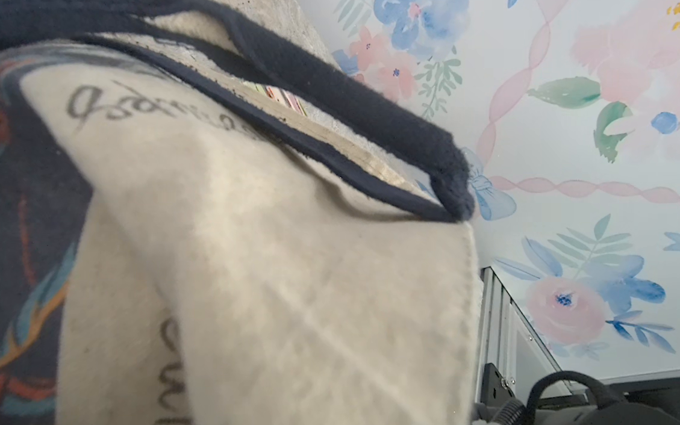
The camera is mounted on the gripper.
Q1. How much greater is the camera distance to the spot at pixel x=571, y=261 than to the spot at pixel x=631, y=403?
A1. roughly 53.2 cm

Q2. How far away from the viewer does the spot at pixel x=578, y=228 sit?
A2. roughly 73.0 cm

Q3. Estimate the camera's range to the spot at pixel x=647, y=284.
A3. roughly 73.8 cm

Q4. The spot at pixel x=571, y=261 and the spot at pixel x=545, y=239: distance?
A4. roughly 5.3 cm

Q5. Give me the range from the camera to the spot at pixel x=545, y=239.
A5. roughly 75.7 cm

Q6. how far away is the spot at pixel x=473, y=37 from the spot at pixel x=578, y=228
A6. roughly 34.2 cm

